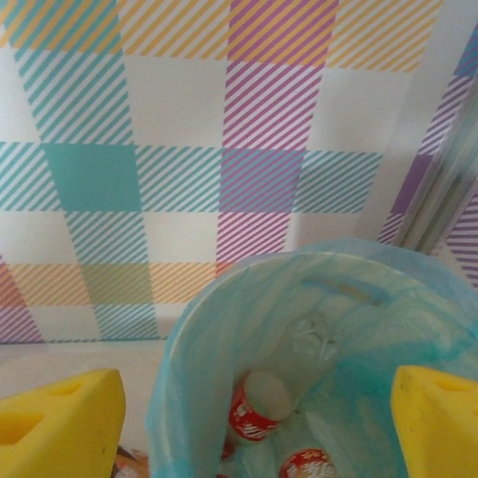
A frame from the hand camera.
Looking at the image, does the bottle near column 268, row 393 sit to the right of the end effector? yes
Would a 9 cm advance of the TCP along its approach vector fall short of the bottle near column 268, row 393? yes
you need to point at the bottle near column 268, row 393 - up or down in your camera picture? down
